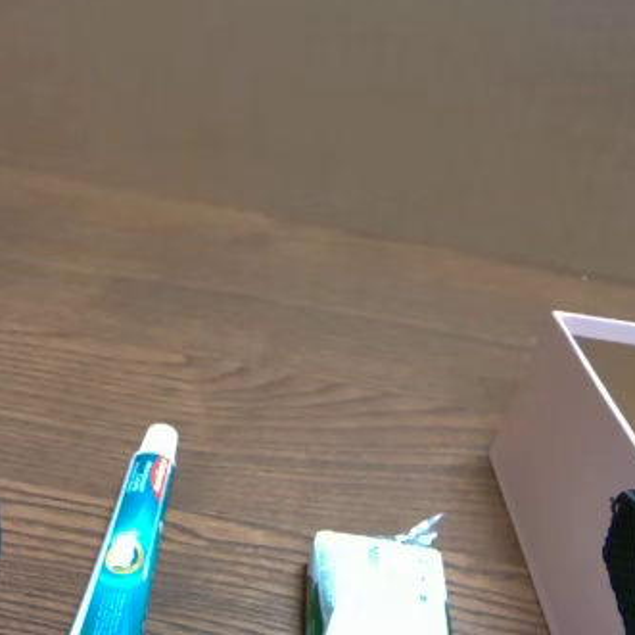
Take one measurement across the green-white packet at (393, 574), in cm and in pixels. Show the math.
True size ~ 5.6 cm
Endpoints: (309, 574), (444, 574)
Size in pixels = 444 - 309 = 135 px
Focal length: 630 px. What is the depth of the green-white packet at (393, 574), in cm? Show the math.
Depth = focal length * true size / size in pixels = 630 * 5.6 / 135 = 26.1 cm
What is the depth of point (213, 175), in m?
0.605
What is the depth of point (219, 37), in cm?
54.1
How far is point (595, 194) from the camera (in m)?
0.589
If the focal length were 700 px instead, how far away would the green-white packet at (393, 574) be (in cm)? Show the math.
Depth = focal length * true size / size in pixels = 700 * 5.6 / 135 = 29.0 cm
